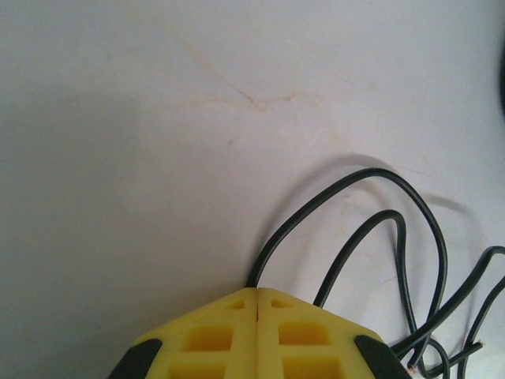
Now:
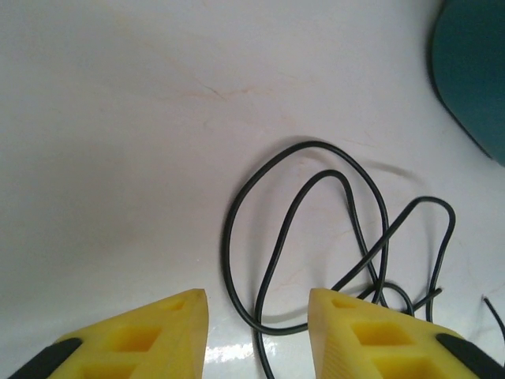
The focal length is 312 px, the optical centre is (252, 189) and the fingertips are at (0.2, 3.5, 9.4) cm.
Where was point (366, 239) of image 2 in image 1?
[410, 289]
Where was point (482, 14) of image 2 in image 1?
out of view
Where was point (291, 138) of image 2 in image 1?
[339, 163]
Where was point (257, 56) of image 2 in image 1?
[307, 50]
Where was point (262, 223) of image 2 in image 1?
[293, 276]
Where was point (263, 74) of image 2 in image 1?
[312, 76]
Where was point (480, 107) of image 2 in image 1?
out of view
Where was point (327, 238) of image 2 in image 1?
[366, 289]
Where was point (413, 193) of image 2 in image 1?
[466, 231]
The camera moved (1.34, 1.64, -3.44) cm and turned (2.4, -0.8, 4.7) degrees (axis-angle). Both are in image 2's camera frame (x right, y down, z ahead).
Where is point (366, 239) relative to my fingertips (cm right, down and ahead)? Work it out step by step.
Same point in image 1: (410, 289)
Lens distortion: small
Corrected for the turn = (410, 289) rotated by (-2.4, 0.8, -4.7) degrees = (426, 291)
Shift in x = 426 - 366 = 60 px
Pixels from centre = 426 - 252 = 174 px
Depth = (focal length * move right - pixels from centre * move ahead) / shift = (312 * 1.34 - 174 * (-3.44)) / 60 = (418.08 - (-598.56)) / 60 = 1016.64 / 60 = 16.9 cm
Right of the camera = (x - centre x) * depth / focal length = (366 - 252) * 16.9 / 312 = 6.2 cm
Down from the camera = (y - centre y) * depth / focal length = (239 - 189) * 16.9 / 312 = 2.7 cm
Offset = (right, down, depth) - fingertips = (6.2, 2.7, 16.9) - (0.2, 3.5, 9.4) = (6.0, -0.8, 7.5) cm
Would closing now pinch that exact spot? no
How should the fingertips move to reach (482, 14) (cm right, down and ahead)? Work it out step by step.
Same point in image 1: out of view, so can't triangulate
Depth ~ 15.4 cm
Right of the camera ~ 11.5 cm
Down from the camera ~ -8.7 cm
Offset = (right, down, depth) - fingertips = (11.5, -8.7, 15.4) - (0.2, 3.5, 9.4) = (11.3, -12.2, 6.0) cm
Would closing now pinch that exact spot? no
